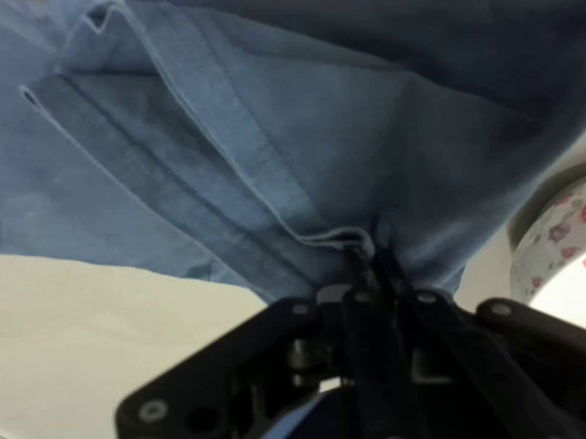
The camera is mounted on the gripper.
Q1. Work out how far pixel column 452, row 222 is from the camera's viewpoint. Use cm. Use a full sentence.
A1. From the lens, pixel column 452, row 222 is about 17.0 cm away.

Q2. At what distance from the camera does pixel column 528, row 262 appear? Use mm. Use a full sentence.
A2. Along the camera's viewing axis, pixel column 528, row 262 is 275 mm out.

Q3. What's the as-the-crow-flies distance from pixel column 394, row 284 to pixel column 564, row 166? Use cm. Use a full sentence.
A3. A string stretched from pixel column 394, row 284 to pixel column 564, row 166 would measure 22.6 cm.

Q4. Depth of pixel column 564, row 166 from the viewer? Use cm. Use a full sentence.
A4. Measured from the camera, pixel column 564, row 166 is 30.1 cm away.

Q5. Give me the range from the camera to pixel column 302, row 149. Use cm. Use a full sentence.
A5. From the viewpoint of this photo, pixel column 302, row 149 is 17.0 cm away.

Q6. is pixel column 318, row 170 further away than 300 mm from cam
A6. no

